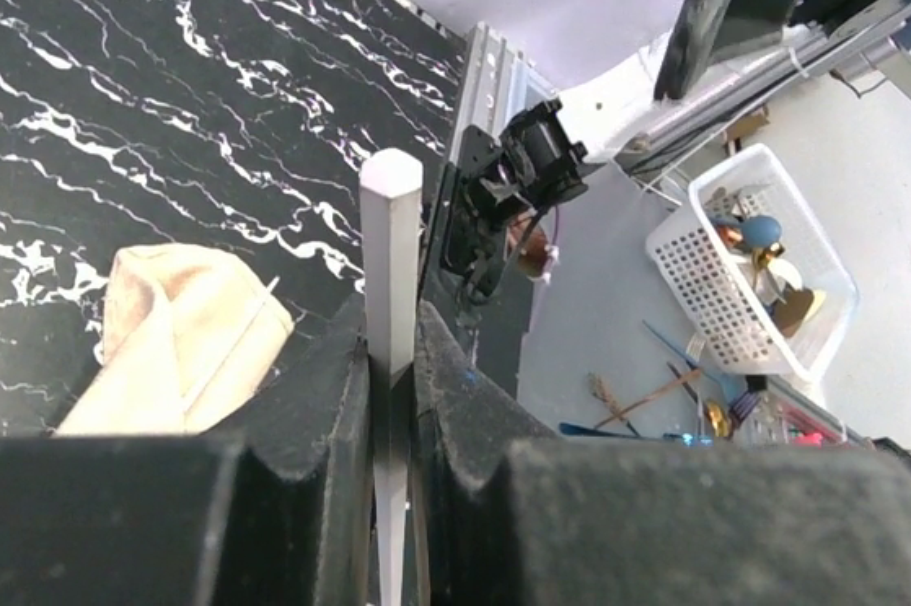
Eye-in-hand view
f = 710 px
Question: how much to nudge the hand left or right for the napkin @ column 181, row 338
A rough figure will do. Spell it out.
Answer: left by thirteen centimetres

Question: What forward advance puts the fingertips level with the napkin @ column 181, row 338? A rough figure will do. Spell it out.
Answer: fourteen centimetres

